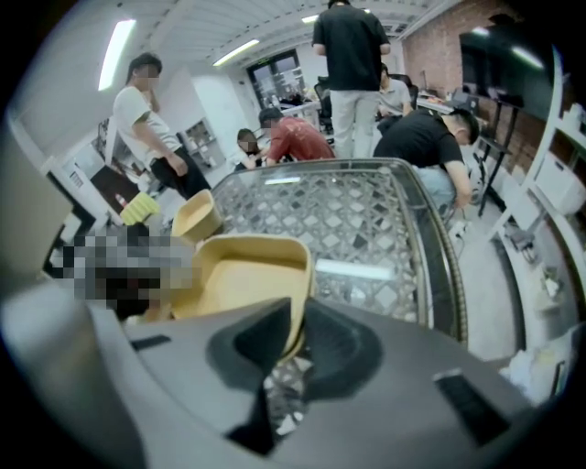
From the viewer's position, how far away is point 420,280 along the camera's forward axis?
13.3 centimetres

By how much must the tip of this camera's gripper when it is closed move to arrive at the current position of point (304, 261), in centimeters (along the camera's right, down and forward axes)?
(1.5, -1.8, 4.5)

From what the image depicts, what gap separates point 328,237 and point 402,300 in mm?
135

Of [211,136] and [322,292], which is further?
[211,136]

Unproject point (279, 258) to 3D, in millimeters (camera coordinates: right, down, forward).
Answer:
(-22, 34, 162)

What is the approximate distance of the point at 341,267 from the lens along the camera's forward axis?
0.179 metres

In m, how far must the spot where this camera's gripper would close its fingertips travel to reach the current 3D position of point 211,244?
0.135

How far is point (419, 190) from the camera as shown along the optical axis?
0.216 metres

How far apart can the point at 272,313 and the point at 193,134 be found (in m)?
4.471

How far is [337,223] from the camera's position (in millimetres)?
228

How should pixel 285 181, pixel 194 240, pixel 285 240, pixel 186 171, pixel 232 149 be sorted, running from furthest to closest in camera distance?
1. pixel 232 149
2. pixel 186 171
3. pixel 285 181
4. pixel 194 240
5. pixel 285 240

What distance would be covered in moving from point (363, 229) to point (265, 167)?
39.0 cm

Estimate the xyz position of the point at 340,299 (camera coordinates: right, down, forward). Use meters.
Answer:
(0.052, 0.084, 0.154)

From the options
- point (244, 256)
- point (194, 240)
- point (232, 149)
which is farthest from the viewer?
point (232, 149)

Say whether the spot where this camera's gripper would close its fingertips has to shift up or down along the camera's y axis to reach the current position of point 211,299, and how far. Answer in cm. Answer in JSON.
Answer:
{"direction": "down", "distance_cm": 4.1}

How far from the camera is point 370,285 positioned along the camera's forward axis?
0.504ft

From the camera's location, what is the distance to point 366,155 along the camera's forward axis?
3.385 feet

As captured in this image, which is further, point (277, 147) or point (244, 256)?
point (277, 147)

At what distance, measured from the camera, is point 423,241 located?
6.41 inches

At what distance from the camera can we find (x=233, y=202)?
36.0 centimetres

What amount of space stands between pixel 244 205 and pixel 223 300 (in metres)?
0.241

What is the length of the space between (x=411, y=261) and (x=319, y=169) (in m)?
0.305

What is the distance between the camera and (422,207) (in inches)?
7.67

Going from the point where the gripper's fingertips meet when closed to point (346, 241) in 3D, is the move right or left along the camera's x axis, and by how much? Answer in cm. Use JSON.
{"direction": "right", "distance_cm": 8.2}

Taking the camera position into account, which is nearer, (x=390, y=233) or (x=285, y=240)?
(x=285, y=240)

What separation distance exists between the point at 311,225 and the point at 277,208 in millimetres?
95

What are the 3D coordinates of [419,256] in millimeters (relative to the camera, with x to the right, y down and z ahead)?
(170, 37, 152)
